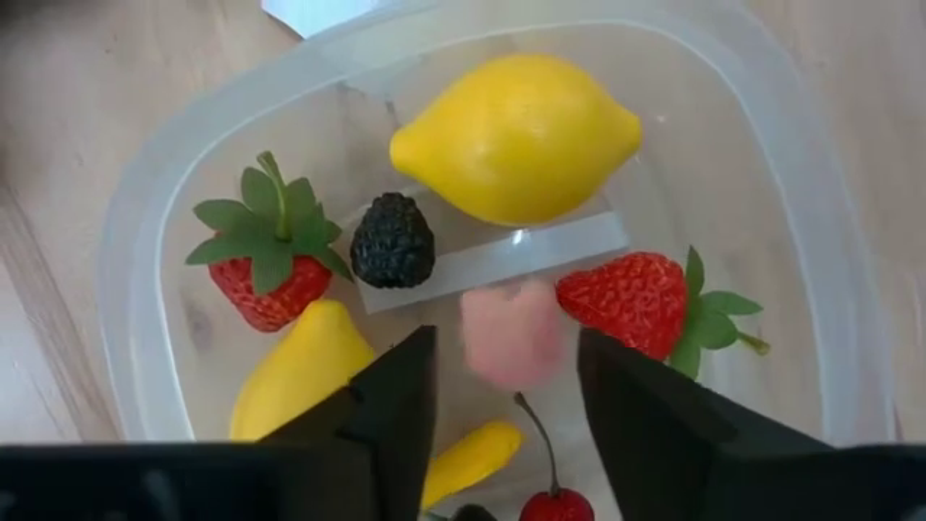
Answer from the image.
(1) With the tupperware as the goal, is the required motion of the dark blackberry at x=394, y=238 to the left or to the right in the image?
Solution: right
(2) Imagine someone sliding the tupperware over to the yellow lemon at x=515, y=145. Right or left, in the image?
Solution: left
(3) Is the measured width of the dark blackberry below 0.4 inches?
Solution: Nope
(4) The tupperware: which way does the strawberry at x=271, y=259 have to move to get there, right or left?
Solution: right
